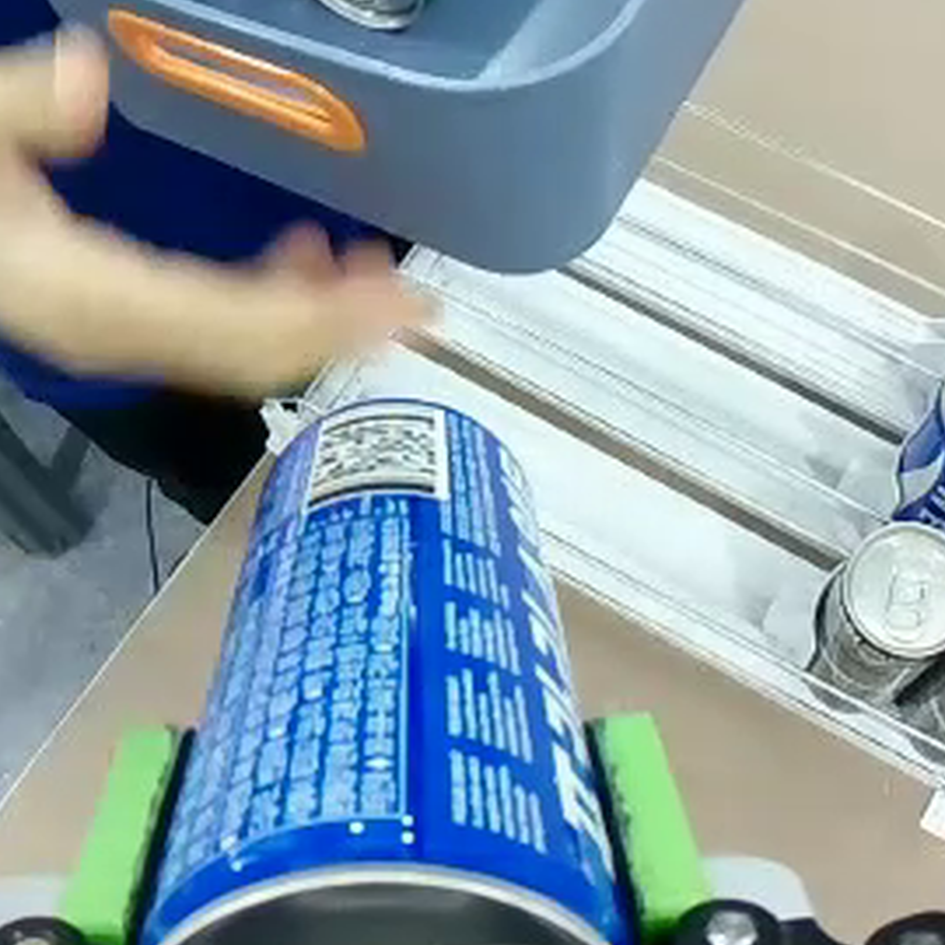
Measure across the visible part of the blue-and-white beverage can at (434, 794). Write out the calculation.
Physical span: about 4.5 cm
Endpoints: (169, 794), (600, 794)
Apparent span = 600 - 169 = 431 px
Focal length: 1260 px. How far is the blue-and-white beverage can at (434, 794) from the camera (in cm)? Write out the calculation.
Distance from the camera = focal length * physical span / apparent span = 1260 * 4.5 / 431 = 13.2 cm
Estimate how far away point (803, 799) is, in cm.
52.7
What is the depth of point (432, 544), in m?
0.16
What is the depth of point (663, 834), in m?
0.12
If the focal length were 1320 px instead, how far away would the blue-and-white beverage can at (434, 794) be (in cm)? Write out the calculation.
Distance from the camera = focal length * physical span / apparent span = 1320 * 4.5 / 431 = 13.8 cm
